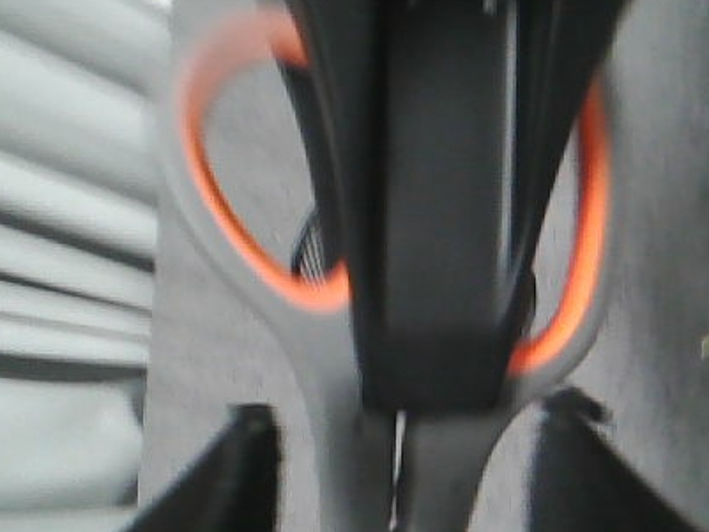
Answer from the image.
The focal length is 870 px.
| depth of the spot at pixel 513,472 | 42.6 cm |
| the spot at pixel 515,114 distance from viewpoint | 12.7 cm |
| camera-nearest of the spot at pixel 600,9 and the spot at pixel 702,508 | the spot at pixel 600,9 |
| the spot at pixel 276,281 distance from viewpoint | 14.3 cm |
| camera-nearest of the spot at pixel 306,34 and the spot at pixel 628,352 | the spot at pixel 306,34 |
